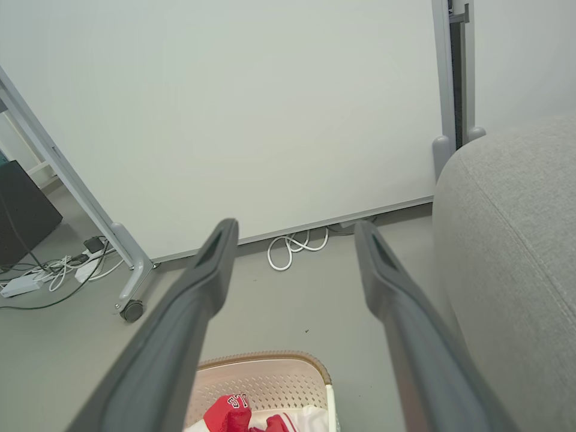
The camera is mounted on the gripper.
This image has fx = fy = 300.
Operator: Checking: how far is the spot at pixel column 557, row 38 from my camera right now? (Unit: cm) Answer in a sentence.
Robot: The camera is separated from the spot at pixel column 557, row 38 by 53.8 centimetres.
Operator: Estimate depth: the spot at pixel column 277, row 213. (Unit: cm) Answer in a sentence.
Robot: The spot at pixel column 277, row 213 lies at roughly 84.5 centimetres from the camera.
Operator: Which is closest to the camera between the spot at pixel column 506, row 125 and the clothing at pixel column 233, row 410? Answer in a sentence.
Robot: Weighing the spot at pixel column 506, row 125 against the clothing at pixel column 233, row 410 for camera distance, the nearer is the clothing at pixel column 233, row 410.
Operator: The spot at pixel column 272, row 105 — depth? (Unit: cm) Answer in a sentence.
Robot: The estimated depth of the spot at pixel column 272, row 105 from the camera is 67.5 centimetres.
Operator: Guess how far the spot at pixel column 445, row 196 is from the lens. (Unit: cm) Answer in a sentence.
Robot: The spot at pixel column 445, row 196 sits 42.5 centimetres from the camera.
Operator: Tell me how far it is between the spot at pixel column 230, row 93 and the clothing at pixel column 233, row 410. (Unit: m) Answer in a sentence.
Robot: The spot at pixel column 230, row 93 and the clothing at pixel column 233, row 410 are 0.611 metres apart.
